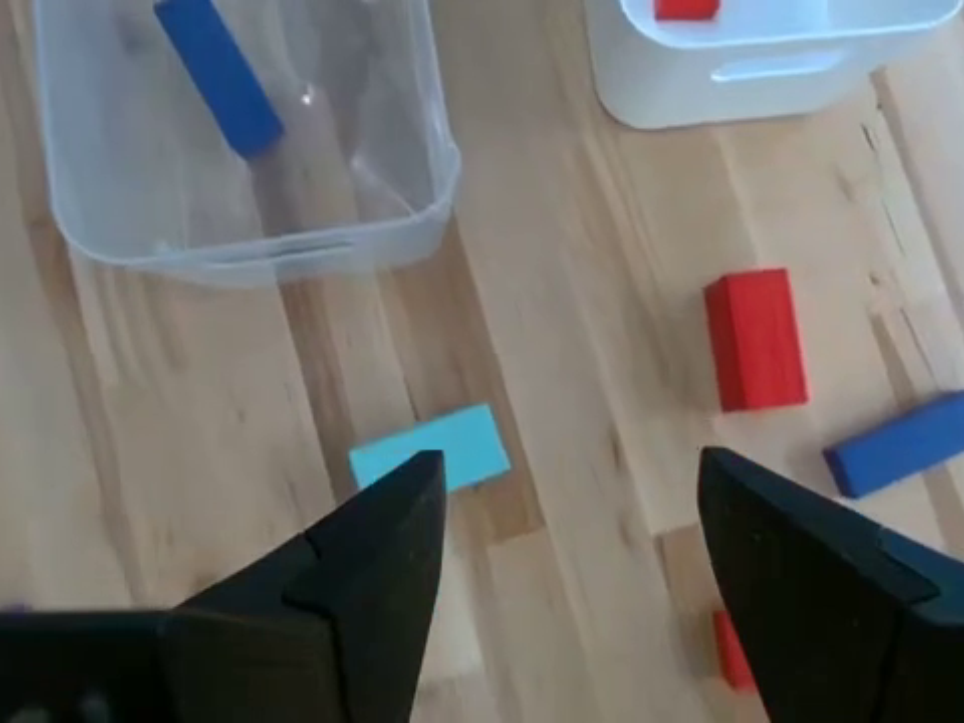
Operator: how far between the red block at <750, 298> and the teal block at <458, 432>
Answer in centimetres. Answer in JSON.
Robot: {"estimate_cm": 13.8}
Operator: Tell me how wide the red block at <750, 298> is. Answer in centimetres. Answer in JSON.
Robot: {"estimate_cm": 3.8}
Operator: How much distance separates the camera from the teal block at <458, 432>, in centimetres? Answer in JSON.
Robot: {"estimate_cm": 27.0}
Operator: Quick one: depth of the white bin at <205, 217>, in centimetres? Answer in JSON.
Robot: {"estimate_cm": 30.1}
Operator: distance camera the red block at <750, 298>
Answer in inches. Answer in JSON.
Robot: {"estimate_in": 11.1}
